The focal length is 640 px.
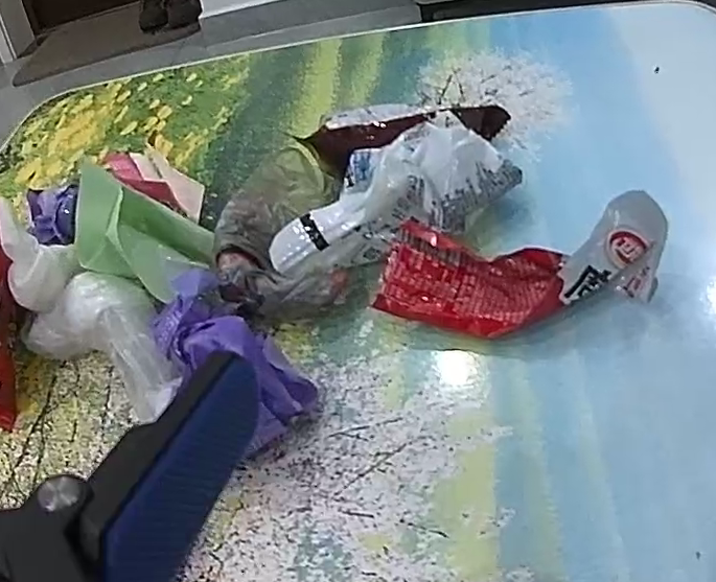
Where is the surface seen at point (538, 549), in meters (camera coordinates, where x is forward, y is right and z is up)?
(0.184, 0.051, -0.083)

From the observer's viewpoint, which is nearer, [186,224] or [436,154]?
[436,154]

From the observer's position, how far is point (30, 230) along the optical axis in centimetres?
36.6

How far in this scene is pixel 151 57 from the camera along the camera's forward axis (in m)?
1.803

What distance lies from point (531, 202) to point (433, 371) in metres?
0.104

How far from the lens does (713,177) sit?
0.274 meters

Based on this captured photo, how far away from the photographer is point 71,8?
2.259 m

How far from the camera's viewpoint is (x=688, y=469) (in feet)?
0.609

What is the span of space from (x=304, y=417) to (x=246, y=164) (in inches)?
7.15

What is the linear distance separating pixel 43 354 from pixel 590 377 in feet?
0.805

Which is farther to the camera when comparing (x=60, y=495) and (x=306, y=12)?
(x=306, y=12)

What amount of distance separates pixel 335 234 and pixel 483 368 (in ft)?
0.274

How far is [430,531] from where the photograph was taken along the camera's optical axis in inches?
7.83

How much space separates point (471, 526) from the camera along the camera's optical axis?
0.644 ft

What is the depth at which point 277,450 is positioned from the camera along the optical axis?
0.769 feet

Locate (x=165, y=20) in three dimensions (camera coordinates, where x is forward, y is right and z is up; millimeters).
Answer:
(1926, -677, 839)

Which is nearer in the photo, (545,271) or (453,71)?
(545,271)

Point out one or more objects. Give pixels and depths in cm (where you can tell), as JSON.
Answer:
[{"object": "dark brown wrapper", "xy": [414, 124]}, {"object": "purple bag", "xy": [284, 393], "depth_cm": 22.2}, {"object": "flat red wrapper", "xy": [471, 295], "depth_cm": 24.3}, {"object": "bench", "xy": [592, 509], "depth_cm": 18.8}, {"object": "green bag", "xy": [137, 232], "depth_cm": 27.8}, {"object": "white cup-like wrapper", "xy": [628, 253], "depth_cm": 22.7}]
